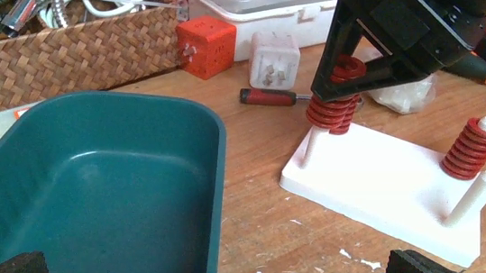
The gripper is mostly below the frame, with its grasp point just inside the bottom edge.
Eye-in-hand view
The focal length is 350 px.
[request] Left/right offset of the teal plastic tray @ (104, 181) with respect to the end effector? No need to be exact. Answer in a sentence.
[reply] The TCP must translate sideways to align with the teal plastic tray, by 4 in left.
[request] From the fingertips, how far forward (along the gripper axis) is the white base plate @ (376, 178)? No need to be exact. Answer in a sentence.
[reply] The approach-axis offset between the TCP and the white base plate is 8 in.
[request] how far forward along the approach axis is the teal plastic tray relative to the finger tips
No need to be exact. Answer in a sentence.
[reply] Looking down the gripper's axis, the fingertips are behind the teal plastic tray by 8 in.
[request] Give the distance from the end effector fingertips to the large red coil spring @ (332, 115). No need to be exact. Answer in a sentence.
[reply] Distance from the claw tips to the large red coil spring @ (332, 115) is estimated at 8 in.
[request] You're trying to reach the white base plate. Move left or right? Answer in a sentence.
[reply] From the hand's current position, the white base plate is to the right.
